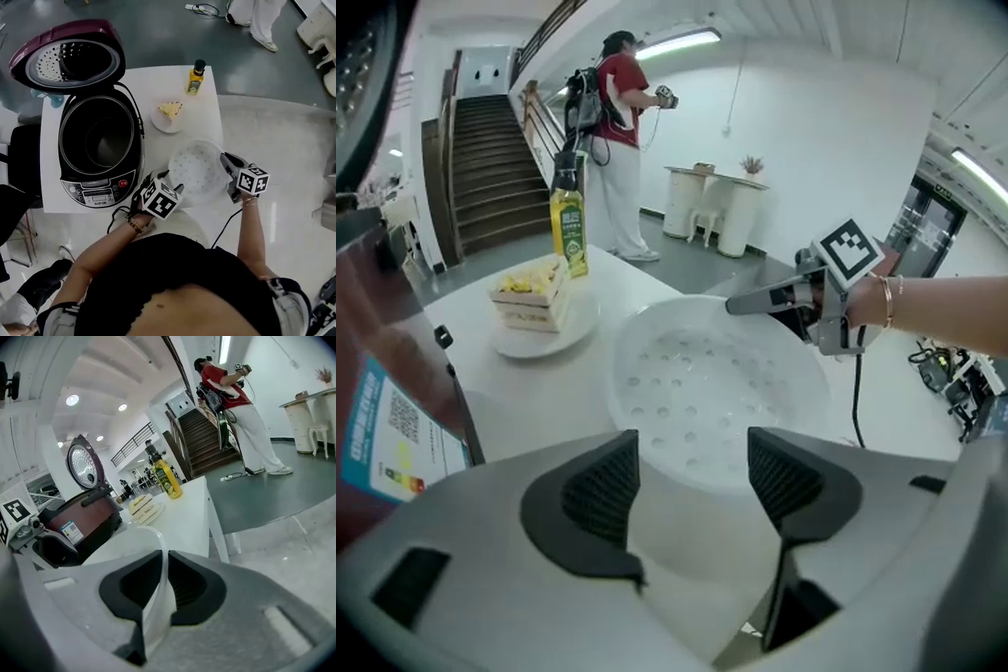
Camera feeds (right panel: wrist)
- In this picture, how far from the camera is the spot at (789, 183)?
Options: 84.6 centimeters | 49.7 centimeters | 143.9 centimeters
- 143.9 centimeters
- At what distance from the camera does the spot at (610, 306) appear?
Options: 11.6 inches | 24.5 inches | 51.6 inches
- 11.6 inches
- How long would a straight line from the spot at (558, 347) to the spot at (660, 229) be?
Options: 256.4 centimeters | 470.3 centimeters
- 256.4 centimeters
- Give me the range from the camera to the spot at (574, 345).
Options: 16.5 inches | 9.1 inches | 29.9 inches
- 9.1 inches
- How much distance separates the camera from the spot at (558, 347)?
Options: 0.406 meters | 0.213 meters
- 0.213 meters
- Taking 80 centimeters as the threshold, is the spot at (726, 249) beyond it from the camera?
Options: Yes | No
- Yes
